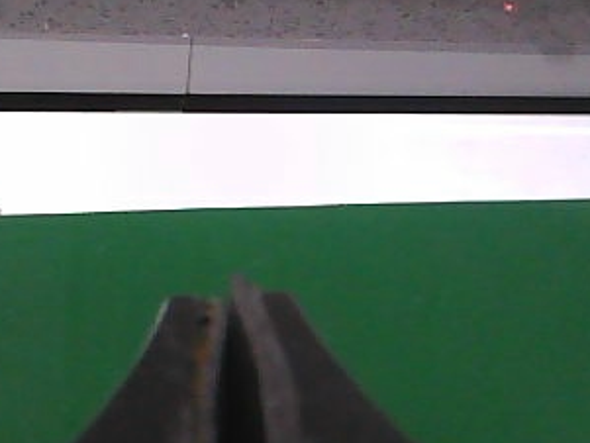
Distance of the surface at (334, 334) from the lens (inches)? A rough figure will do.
15 inches
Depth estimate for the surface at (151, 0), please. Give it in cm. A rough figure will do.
56 centimeters
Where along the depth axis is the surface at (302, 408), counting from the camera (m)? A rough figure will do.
0.09 meters
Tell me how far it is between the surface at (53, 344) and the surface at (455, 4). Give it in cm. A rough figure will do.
35 centimeters
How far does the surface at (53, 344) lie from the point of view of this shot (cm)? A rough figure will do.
36 centimeters
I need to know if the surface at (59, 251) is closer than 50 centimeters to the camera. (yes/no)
yes
